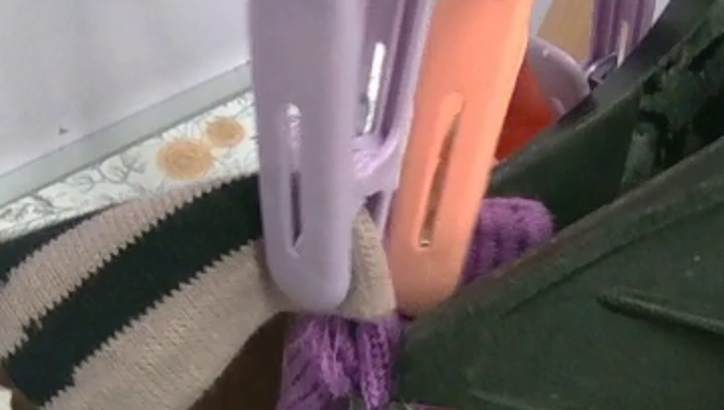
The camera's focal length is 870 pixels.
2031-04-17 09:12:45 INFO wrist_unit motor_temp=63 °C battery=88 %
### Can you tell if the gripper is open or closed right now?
It's hard to tell, as only some dark green parts at the right side are in view.

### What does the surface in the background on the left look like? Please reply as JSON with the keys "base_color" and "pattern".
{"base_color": "white", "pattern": "floral"}

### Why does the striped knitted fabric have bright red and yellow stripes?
Its stripes aren't red and yellow; they are beige and a very dark, nearly black color.

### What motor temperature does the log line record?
The log line records a motor temperature of 63 °C.

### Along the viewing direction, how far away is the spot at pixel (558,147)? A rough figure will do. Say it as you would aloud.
Eighteen centimetres

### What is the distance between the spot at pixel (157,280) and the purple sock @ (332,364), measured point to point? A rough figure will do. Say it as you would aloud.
Three centimetres

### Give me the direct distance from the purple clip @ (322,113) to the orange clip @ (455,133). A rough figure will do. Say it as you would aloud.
Four centimetres

